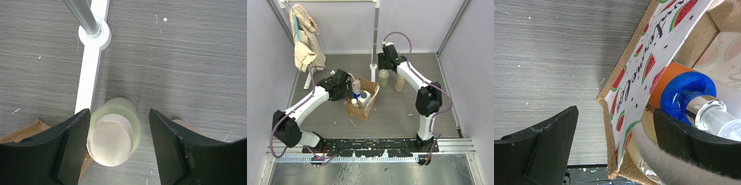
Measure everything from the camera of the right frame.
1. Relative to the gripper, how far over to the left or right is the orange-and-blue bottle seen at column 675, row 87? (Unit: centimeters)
Best guess: 5.4 cm to the right.
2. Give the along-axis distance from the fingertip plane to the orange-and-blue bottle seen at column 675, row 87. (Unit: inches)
The orange-and-blue bottle seen at column 675, row 87: 0.3 in.
